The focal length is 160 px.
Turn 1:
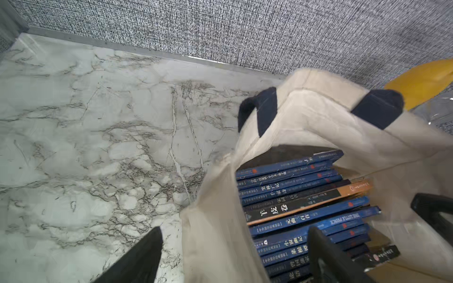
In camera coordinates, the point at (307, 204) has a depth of 203 mm.
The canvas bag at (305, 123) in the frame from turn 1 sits 222 mm from the camera.
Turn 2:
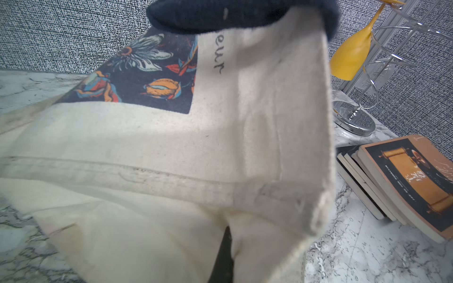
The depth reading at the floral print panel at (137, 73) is 110 mm.
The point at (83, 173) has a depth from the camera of 86 mm.
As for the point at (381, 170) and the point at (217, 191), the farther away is the point at (381, 170).
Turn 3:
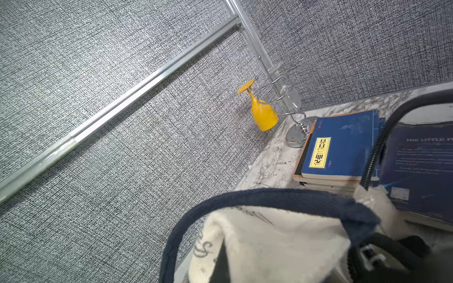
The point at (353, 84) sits 580 mm from the camera.
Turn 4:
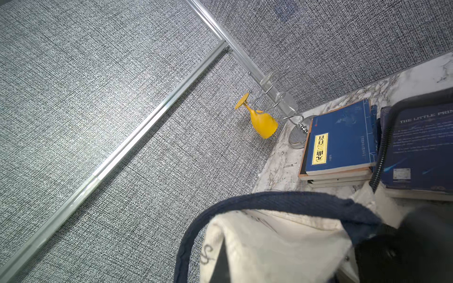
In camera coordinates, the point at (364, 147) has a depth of 305 mm.
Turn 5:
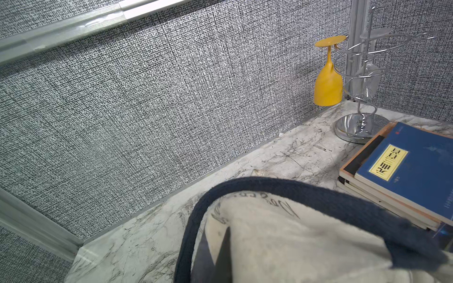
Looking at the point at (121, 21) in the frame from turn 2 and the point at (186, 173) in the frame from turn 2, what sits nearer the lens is the point at (186, 173) in the frame from turn 2.
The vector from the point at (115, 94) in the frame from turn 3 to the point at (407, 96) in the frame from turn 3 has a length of 817 mm.
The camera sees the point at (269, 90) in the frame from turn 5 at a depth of 583 mm.
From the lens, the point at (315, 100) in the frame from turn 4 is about 741 mm away.
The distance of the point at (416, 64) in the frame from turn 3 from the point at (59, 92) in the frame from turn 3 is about 977 mm.
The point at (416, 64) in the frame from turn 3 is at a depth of 446 mm.
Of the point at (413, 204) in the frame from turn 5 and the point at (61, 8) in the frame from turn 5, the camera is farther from the point at (61, 8) in the frame from turn 5.
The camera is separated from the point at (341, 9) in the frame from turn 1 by 355 mm.
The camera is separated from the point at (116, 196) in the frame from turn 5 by 509 mm.
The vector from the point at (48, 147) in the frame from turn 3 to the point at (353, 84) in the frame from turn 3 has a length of 957 mm.
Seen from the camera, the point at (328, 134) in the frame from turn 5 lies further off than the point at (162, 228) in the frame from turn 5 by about 110 mm.
